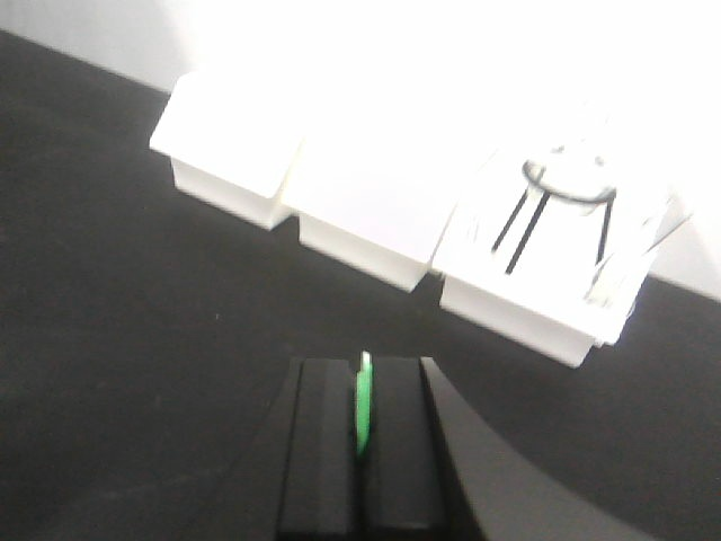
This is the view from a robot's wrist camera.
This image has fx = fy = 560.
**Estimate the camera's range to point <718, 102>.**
52.8 centimetres.

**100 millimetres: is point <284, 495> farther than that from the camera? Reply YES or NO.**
NO.

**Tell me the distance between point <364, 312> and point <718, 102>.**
38.9 centimetres.

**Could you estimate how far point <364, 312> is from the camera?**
49.4 centimetres.

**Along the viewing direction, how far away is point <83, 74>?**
84.2 centimetres.

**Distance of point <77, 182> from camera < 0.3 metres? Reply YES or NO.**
NO.

